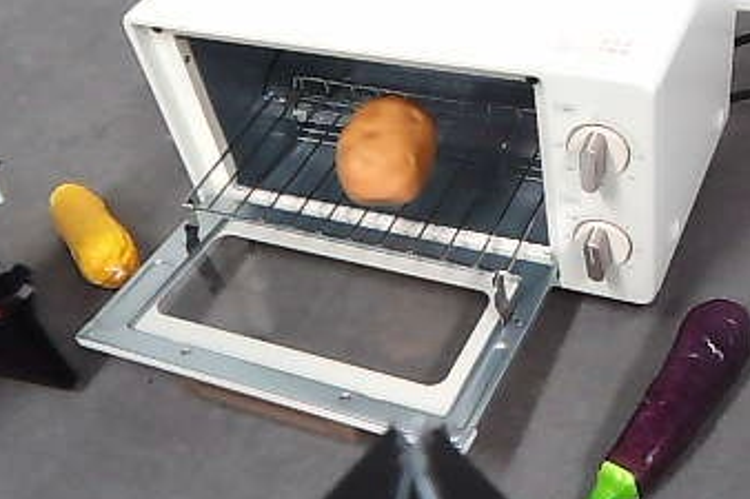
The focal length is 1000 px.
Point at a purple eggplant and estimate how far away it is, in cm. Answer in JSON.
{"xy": [711, 347], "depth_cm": 60.3}
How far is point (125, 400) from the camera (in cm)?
69.3
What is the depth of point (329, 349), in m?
0.699
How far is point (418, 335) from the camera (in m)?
0.698
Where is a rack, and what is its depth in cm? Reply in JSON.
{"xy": [475, 216], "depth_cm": 68.7}
